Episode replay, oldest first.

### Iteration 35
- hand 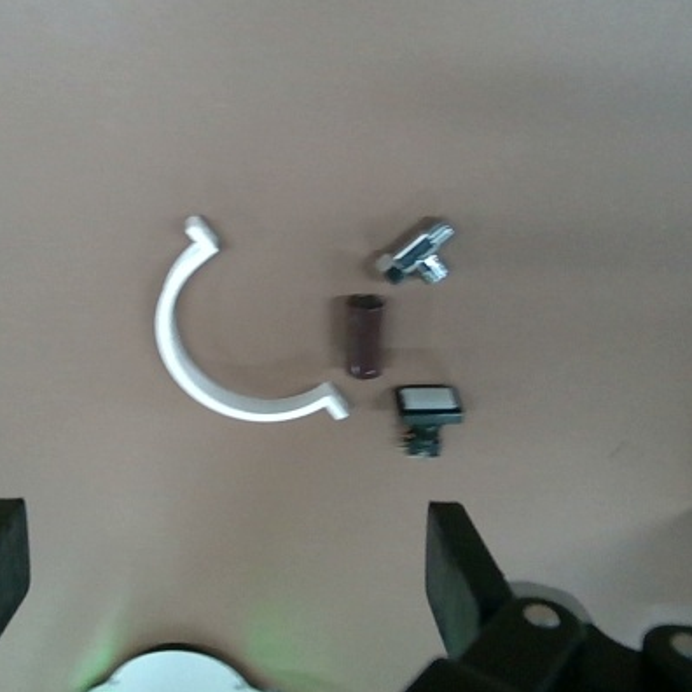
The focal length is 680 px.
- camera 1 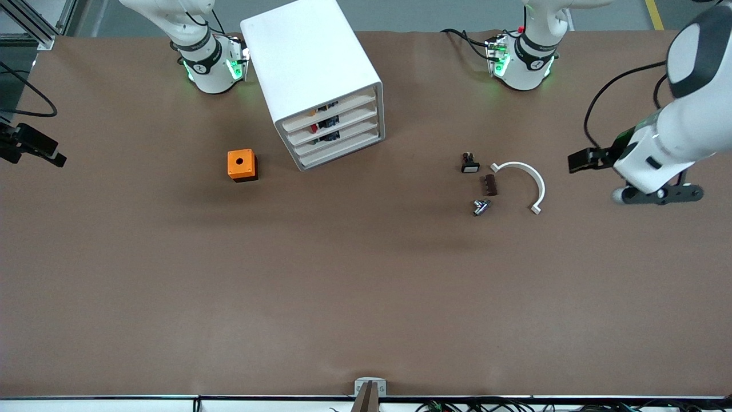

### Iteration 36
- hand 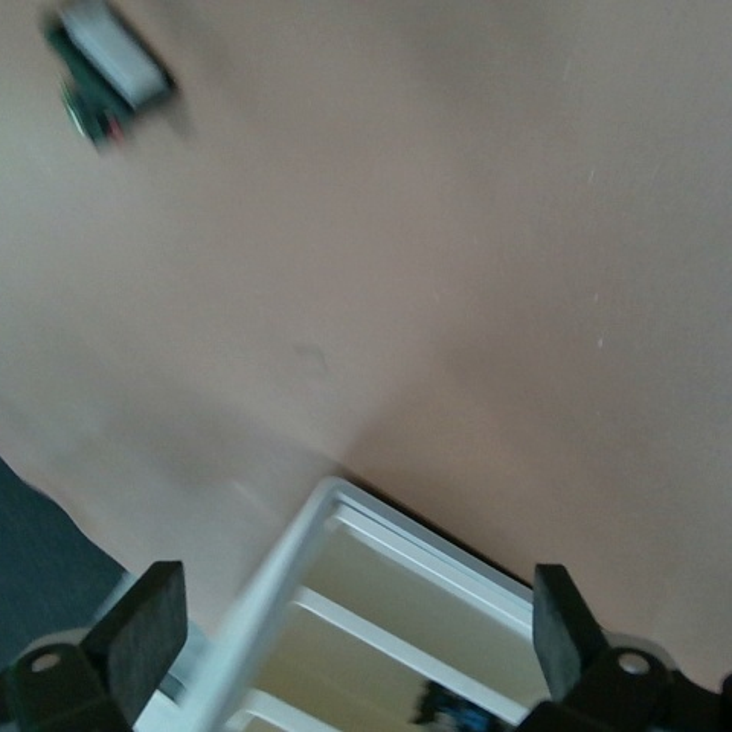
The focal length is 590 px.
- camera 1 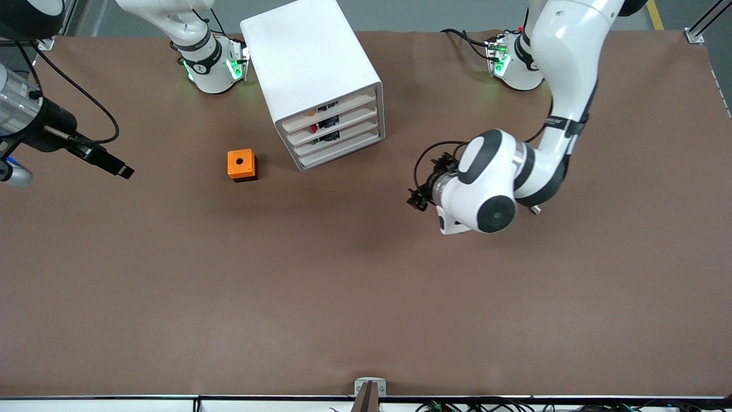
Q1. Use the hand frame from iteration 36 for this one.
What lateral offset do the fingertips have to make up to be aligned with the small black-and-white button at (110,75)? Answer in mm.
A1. left by 117

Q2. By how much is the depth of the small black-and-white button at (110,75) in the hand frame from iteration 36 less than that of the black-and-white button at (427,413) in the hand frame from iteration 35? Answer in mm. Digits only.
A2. 272

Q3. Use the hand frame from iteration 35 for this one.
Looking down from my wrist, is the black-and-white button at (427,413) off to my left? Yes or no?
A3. no

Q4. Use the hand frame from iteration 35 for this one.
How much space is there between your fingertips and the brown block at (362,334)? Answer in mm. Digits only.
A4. 363

